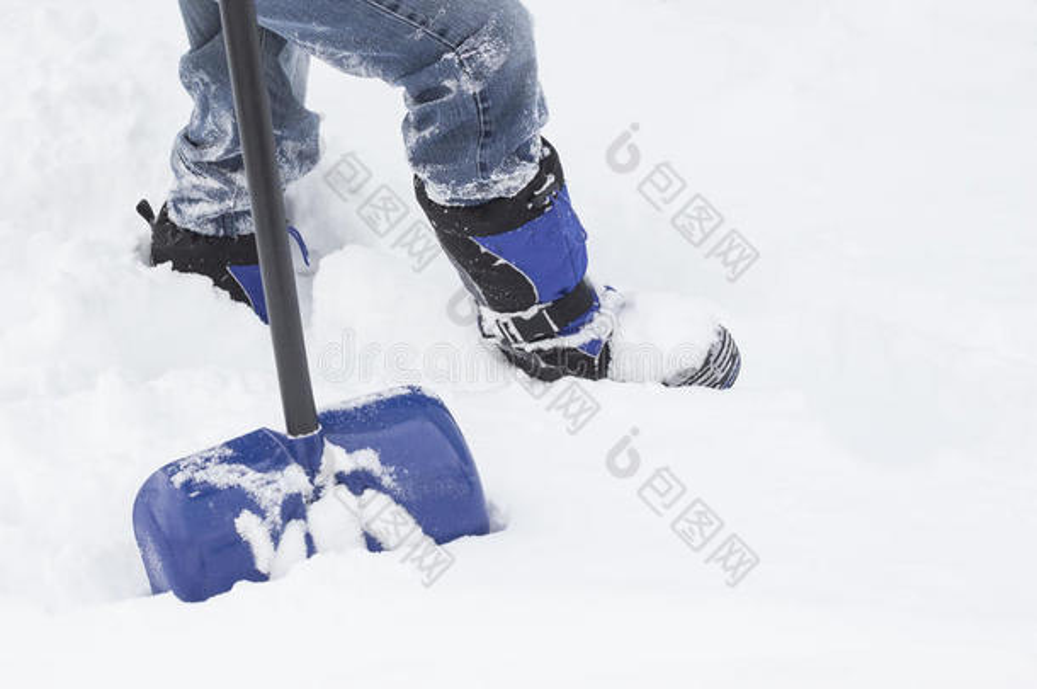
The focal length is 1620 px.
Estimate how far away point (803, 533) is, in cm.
125.6
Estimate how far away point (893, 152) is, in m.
1.968
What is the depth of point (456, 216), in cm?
147.1
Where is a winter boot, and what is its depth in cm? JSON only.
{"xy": [565, 301], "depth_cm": 152.7}
